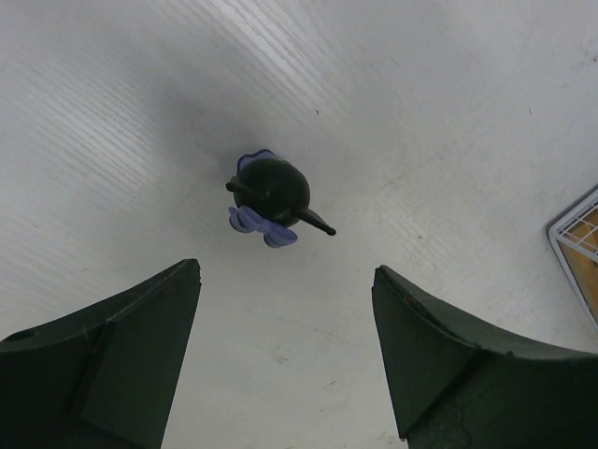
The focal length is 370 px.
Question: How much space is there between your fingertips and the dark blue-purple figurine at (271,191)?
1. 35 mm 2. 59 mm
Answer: 1.

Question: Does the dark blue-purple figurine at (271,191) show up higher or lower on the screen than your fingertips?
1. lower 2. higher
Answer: 2.

